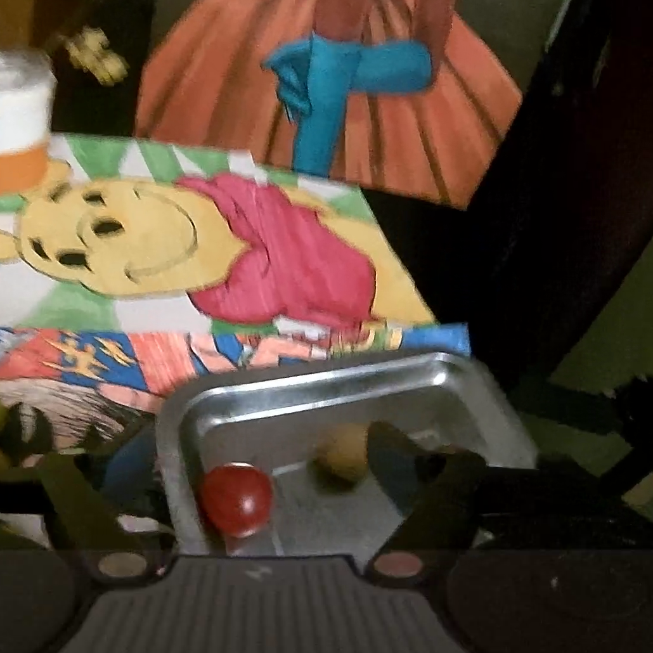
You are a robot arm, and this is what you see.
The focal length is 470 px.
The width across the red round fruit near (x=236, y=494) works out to 3.0cm.
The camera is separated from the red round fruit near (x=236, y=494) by 18.3cm.
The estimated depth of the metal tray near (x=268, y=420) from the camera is 23.9cm.
